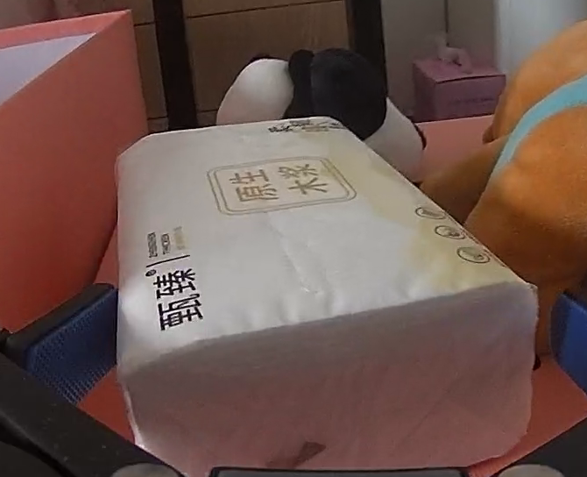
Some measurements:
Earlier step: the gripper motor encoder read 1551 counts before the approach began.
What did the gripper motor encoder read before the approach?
1551 counts
what is distance of the black-and-white plush seen at <328, 96> to the camera
25.9 centimetres
Compare the depth of the point at <307, 412> and the point at <388, 200>. Which is farther?
The point at <388, 200>
In this picture, how far from the camera is the white tissue pack seen at <310, 249>?
14.0 centimetres
What distance separates the point at <229, 250> from the camera?
14.2 centimetres
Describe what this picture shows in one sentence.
A white pack of tissues with Chinese writing sits close to the camera between the gripper's fingers, with a black-and-white plush toy and an orange plush toy behind it.
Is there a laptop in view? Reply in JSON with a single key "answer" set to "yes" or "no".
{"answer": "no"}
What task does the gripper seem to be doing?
Picking up a tissue pack
